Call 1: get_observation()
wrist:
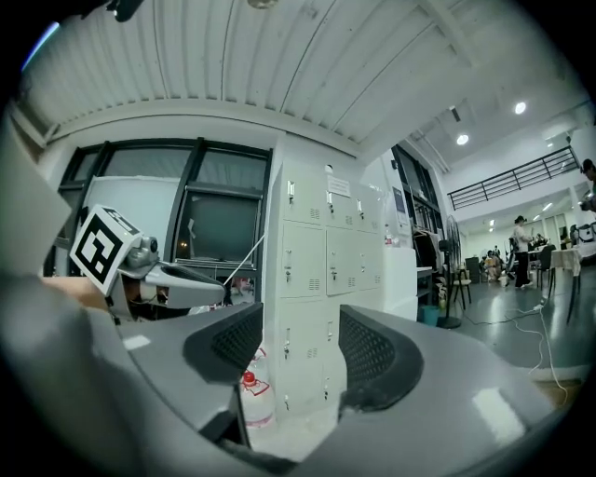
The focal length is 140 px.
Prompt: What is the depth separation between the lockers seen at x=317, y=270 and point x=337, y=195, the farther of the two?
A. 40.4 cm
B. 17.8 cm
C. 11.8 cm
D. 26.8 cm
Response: B

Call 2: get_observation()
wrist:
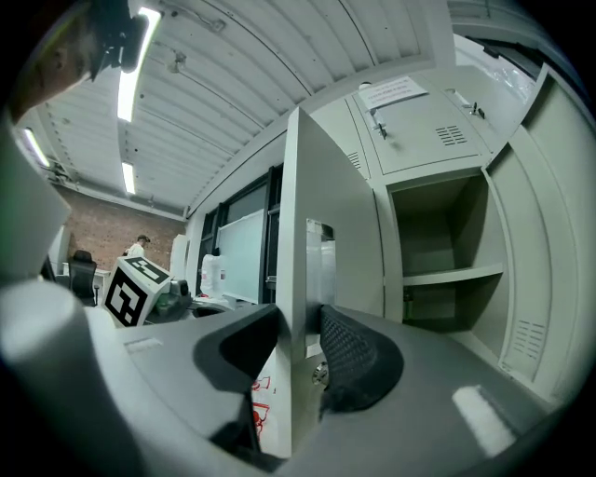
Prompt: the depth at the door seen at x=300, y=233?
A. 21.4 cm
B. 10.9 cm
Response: B

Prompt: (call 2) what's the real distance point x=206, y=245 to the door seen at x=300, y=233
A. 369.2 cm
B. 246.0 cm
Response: A

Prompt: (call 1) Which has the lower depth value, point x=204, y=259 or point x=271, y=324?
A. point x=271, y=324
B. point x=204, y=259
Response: A

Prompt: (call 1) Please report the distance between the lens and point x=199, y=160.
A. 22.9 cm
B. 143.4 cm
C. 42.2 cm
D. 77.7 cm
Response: B

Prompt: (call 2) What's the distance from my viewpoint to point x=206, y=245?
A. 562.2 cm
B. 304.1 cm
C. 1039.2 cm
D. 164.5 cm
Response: B

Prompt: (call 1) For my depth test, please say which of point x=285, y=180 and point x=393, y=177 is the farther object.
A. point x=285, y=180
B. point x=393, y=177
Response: B

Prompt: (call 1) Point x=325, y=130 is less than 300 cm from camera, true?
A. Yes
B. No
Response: A

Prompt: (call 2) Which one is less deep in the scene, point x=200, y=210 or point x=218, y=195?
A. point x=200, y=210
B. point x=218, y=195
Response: B

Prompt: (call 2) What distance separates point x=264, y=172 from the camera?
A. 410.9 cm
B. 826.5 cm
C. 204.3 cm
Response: C

